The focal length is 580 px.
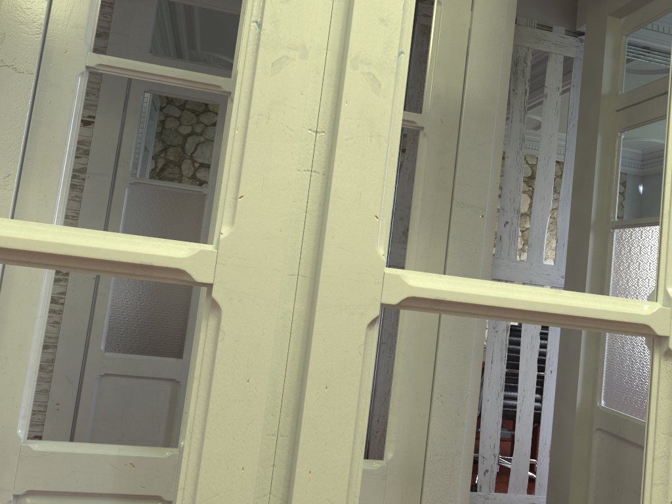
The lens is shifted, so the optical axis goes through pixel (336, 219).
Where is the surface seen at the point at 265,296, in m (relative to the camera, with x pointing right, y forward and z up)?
(-0.07, 0.56, -0.07)

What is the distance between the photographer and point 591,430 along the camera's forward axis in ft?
9.08

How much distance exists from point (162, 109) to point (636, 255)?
235cm

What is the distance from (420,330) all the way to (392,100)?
0.98 meters

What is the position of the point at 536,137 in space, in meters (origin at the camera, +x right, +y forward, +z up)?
(2.21, 6.41, 0.91)

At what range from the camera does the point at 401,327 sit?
4.87ft

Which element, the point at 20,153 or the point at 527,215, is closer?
the point at 20,153

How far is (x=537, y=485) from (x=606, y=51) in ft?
7.63

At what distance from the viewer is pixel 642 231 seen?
8.66 ft

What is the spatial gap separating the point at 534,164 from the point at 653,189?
4002 mm

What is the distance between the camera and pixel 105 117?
280 cm

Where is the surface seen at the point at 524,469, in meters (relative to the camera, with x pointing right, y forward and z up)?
(1.02, 3.15, -1.36)

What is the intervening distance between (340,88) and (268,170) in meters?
0.12

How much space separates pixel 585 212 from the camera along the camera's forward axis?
9.55 ft

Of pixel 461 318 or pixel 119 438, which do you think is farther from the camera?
pixel 119 438

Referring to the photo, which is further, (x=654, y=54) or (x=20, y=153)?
(x=654, y=54)

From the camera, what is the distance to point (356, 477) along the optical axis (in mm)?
575

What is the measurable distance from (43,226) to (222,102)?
2.48m

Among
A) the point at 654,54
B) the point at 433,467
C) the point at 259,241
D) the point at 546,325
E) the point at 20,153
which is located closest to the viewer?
the point at 259,241

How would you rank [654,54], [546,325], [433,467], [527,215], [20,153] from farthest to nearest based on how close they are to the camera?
[527,215] → [654,54] → [433,467] → [20,153] → [546,325]

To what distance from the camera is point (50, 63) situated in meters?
1.34

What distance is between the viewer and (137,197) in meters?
2.82

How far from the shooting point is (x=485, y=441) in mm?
3118
